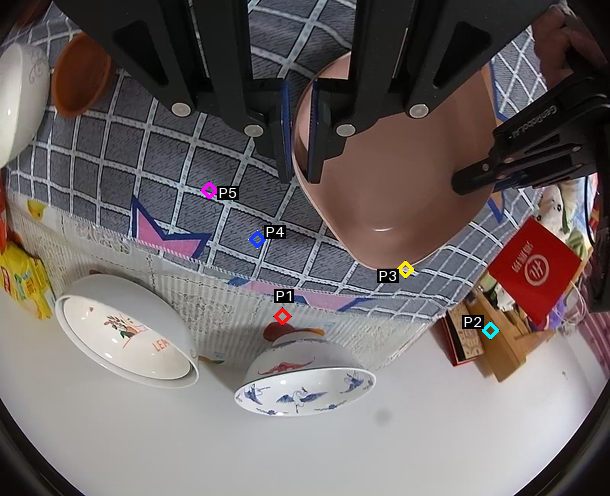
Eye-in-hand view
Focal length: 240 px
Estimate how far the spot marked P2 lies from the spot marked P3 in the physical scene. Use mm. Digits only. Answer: 640
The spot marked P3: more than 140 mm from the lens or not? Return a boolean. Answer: true
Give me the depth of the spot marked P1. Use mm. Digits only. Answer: 269
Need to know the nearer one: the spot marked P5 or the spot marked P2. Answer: spot marked P5
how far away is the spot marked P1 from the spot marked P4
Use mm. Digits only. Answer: 118
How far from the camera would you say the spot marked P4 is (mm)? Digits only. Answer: 198
